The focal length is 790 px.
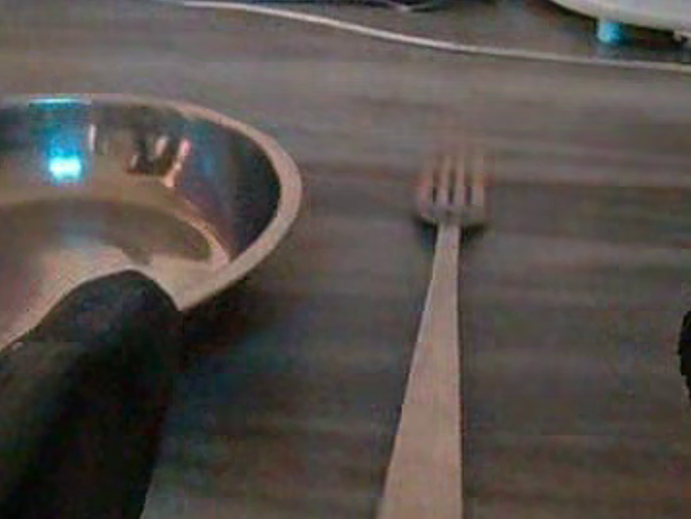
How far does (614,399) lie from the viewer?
0.167m

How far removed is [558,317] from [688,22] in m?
0.277

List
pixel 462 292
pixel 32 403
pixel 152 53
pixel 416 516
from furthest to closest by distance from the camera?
pixel 152 53 > pixel 462 292 > pixel 416 516 > pixel 32 403

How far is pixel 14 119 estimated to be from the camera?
233 millimetres

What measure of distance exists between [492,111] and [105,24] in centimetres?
22.5

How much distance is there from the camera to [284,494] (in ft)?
0.466

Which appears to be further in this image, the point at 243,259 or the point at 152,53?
the point at 152,53

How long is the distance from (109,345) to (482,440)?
9.5 centimetres

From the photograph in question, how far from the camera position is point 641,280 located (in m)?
0.212

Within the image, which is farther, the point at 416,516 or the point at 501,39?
the point at 501,39

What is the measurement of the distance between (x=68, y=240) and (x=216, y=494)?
99mm

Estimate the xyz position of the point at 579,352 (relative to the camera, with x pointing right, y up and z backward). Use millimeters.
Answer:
(55, -22, -182)

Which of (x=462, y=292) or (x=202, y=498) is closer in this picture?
(x=202, y=498)

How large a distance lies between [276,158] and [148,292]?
0.110m

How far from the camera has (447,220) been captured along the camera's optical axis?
236 millimetres

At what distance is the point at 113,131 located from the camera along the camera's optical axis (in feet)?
0.763

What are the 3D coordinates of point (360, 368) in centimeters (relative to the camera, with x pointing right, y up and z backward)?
(0.3, -2.4, -17.5)

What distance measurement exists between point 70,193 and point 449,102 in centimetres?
17.4

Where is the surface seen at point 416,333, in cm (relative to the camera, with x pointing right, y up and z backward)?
(1.7, -1.8, -18.7)

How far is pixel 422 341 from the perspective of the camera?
0.182 meters

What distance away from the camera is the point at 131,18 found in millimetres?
441

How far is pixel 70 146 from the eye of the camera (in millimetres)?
233

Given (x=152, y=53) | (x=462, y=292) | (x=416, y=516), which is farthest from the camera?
(x=152, y=53)
